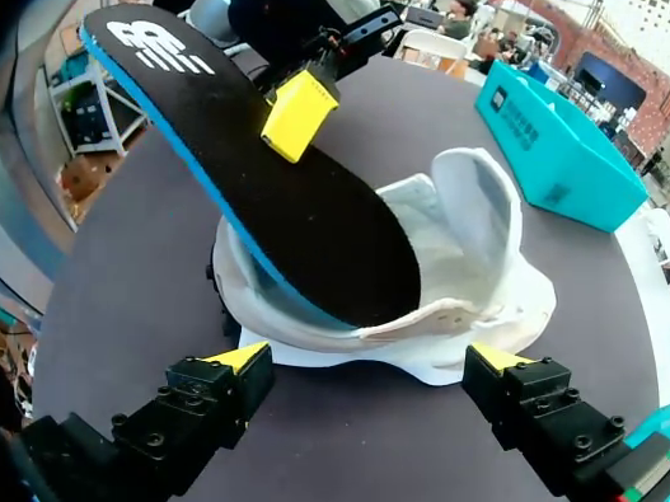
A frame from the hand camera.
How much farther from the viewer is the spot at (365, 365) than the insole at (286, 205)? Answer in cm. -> roughly 10.0 cm
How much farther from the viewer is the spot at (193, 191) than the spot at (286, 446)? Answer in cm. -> roughly 12.2 cm
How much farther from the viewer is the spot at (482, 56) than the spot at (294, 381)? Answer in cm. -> roughly 328.4 cm
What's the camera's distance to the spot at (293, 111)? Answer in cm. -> roughly 10.4 cm
